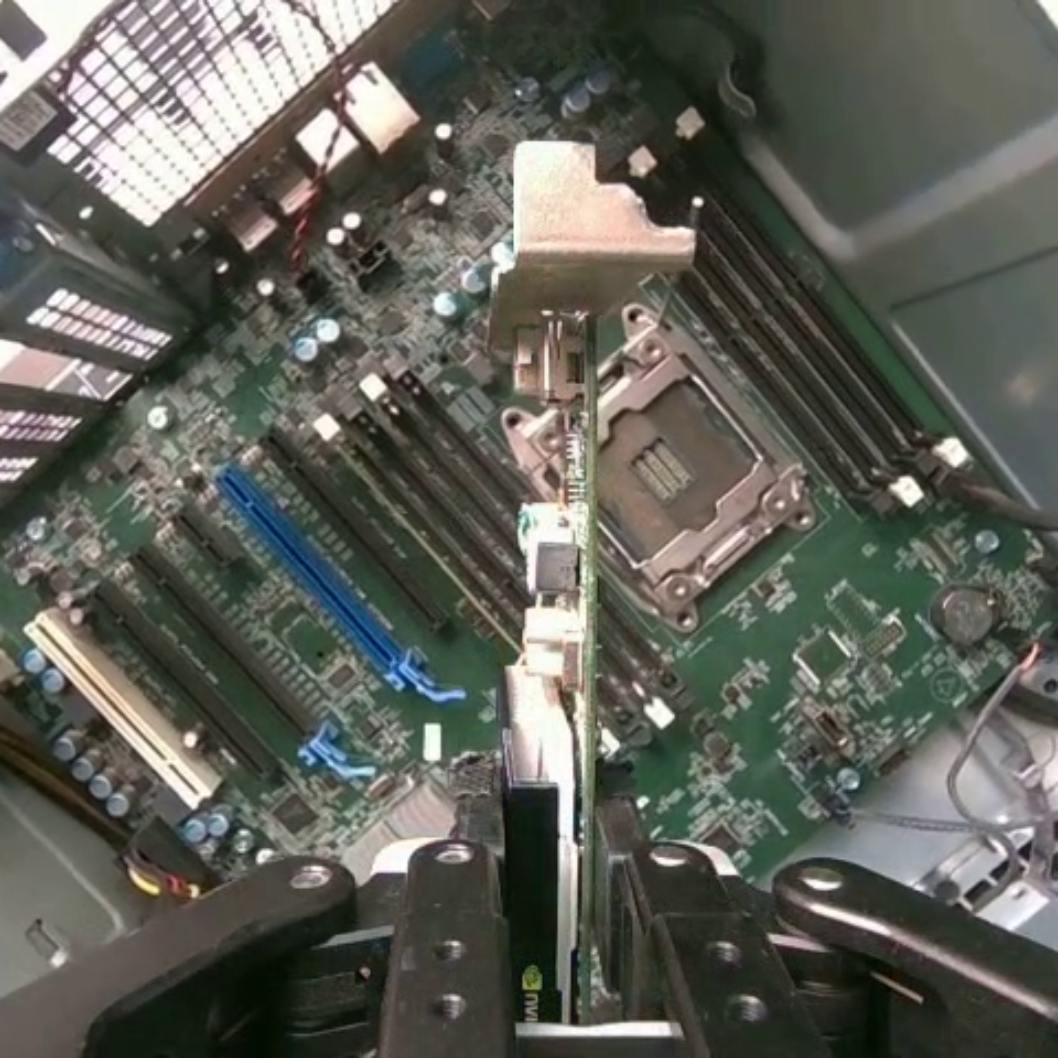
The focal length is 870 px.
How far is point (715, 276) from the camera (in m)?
0.302
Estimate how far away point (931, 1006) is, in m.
0.092
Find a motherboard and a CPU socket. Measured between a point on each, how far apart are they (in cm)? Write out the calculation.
Motherboard: at (258, 600), depth ≈ 30.9 cm
CPU socket: at (699, 479), depth ≈ 30.8 cm
Difference across the image ≈ 16.2 cm
Depth difference = 30.9 − 30.8 = 0.1 cm
Straight-line distance = √(difference across the image² + depth difference²) = √(16.2² + 0.1²) = 16.2 cm
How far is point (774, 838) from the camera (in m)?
0.324
